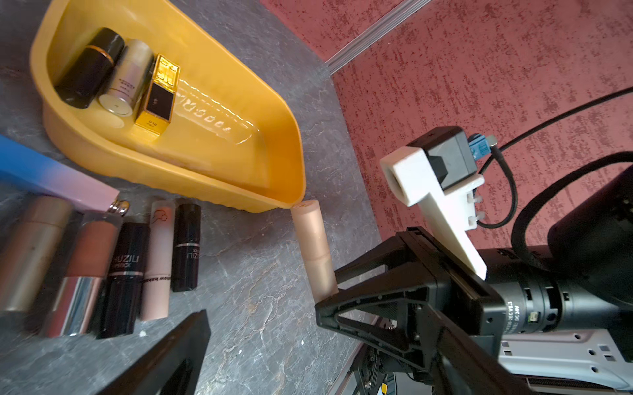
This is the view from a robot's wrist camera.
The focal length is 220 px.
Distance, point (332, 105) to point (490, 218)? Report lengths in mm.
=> Approximately 542 mm.
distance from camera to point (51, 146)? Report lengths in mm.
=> Approximately 165 mm.
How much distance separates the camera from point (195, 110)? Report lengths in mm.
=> Approximately 275 mm.
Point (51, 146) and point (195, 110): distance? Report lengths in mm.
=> Approximately 136 mm.
